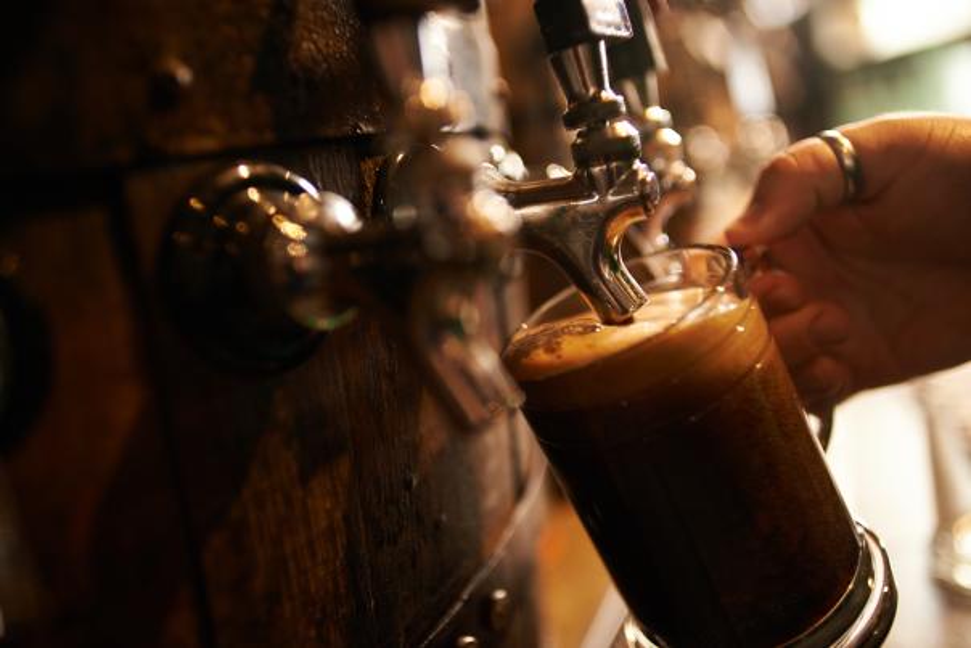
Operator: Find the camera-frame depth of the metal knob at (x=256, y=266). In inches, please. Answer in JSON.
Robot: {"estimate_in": 11.4}
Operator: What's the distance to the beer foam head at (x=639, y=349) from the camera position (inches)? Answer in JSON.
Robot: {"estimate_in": 13.4}
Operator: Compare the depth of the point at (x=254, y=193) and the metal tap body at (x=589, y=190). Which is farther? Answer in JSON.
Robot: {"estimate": "metal tap body at (x=589, y=190)"}
